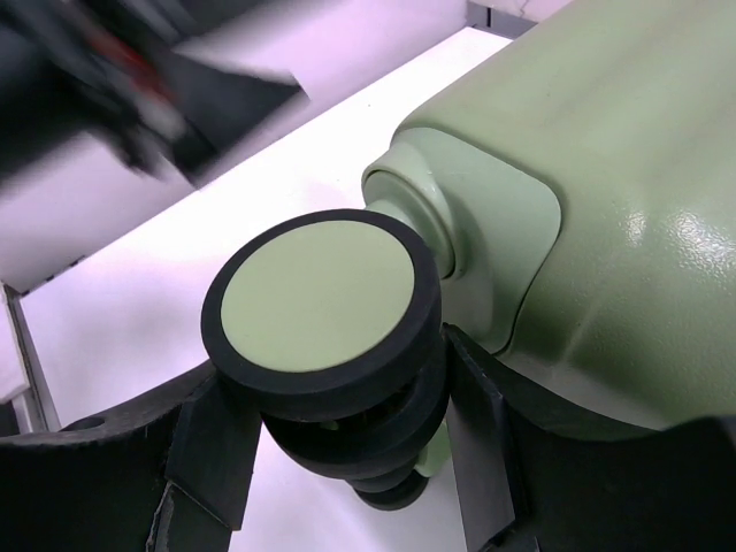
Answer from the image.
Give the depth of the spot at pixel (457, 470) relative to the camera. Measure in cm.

Depth: 12.5cm.

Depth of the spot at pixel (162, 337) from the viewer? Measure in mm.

Around 407mm.

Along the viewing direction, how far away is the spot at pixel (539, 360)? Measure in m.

It's 0.145m away.

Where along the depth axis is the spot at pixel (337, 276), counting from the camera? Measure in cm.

Looks like 11.1cm.

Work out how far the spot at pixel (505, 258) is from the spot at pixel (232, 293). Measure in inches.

roughly 3.1in

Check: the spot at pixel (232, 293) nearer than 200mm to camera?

yes

